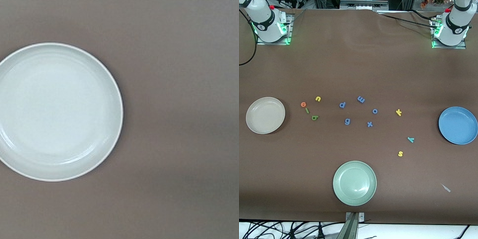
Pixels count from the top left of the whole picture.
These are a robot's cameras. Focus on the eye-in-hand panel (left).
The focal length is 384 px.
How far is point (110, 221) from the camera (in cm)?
59.7
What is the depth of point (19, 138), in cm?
56.3
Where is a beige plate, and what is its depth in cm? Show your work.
Pixel: (51, 111)
Opposite edges: (51, 43), (51, 181)
Size in pixels = 181 - 43 = 138 px
Physical size ≈ 20.0 cm
Distance from the camera = focal length · physical size / size in pixels = 384 · 20.0 / 138 = 55.7 cm
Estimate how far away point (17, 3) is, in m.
0.520
